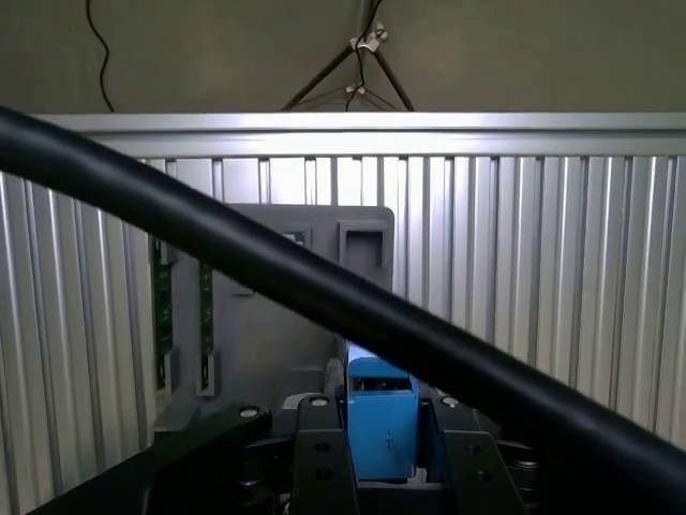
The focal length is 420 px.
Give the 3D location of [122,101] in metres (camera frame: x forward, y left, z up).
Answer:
(1.142, 0.601, 0.439)

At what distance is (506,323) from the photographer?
1.256 ft

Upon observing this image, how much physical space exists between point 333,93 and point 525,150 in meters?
0.83

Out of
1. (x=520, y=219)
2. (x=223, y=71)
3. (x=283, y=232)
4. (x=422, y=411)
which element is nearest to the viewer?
(x=422, y=411)

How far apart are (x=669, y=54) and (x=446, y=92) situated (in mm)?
669

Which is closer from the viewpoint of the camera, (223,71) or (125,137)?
(125,137)

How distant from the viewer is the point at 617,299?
38.5cm

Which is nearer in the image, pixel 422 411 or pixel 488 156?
pixel 422 411

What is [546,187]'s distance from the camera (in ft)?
1.22

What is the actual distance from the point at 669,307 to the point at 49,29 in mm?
1475

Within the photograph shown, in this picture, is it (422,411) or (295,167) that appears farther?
(295,167)

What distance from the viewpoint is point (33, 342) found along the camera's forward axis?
0.37m

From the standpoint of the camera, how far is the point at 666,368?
0.39 m

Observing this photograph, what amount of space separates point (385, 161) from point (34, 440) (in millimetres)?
403

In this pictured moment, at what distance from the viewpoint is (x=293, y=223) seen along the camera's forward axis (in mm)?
353

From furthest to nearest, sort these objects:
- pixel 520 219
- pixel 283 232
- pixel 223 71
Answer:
pixel 223 71 > pixel 520 219 > pixel 283 232

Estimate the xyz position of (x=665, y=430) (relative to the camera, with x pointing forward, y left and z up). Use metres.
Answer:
(0.400, -0.309, -0.162)

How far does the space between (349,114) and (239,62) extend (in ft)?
3.08

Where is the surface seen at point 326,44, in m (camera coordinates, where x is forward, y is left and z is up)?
(1.148, 0.044, 0.595)

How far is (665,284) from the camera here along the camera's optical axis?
1.266 feet

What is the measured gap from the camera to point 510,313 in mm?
382

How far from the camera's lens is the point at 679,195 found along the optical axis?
0.38 m

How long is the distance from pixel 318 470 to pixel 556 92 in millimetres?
1385
